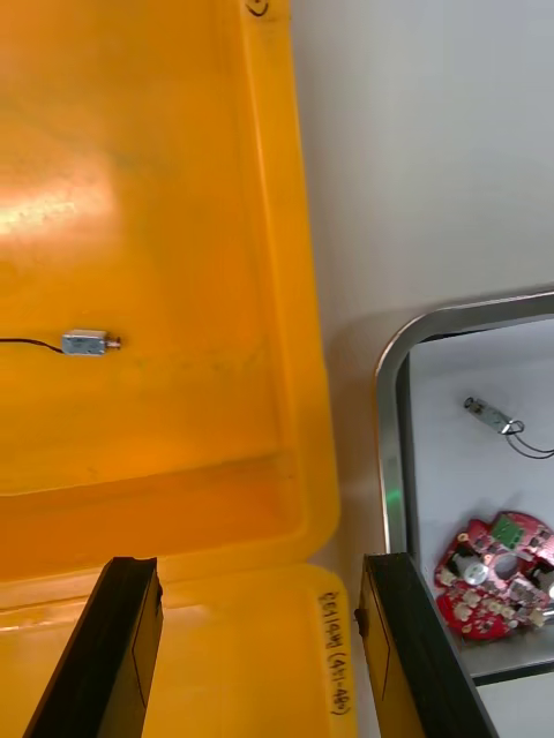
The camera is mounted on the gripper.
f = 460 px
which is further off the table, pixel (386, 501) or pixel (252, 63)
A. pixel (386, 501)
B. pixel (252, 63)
B
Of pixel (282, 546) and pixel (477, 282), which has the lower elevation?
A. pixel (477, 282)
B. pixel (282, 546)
A
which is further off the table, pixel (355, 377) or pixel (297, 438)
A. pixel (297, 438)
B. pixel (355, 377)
A
